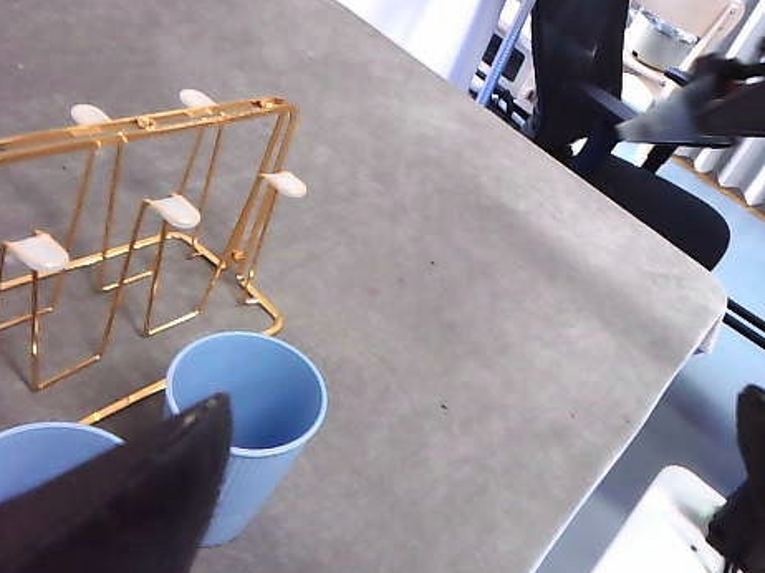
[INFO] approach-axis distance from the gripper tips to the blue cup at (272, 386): 28 cm
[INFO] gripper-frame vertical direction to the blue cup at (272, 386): Down
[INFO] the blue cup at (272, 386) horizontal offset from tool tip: Left 13 cm
